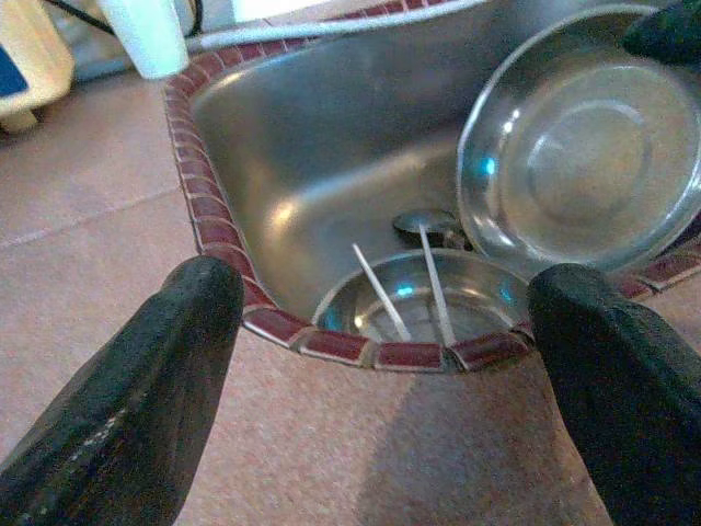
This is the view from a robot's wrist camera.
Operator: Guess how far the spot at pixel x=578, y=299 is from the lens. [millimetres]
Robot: around 81 millimetres
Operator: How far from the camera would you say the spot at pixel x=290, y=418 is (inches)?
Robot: around 4.4 inches
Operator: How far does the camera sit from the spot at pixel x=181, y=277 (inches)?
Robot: around 3.3 inches
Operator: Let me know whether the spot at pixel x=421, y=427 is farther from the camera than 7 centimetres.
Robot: yes
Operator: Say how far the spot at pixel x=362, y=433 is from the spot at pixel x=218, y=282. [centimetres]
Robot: around 5.0 centimetres
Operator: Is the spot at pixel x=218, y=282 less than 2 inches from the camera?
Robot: no
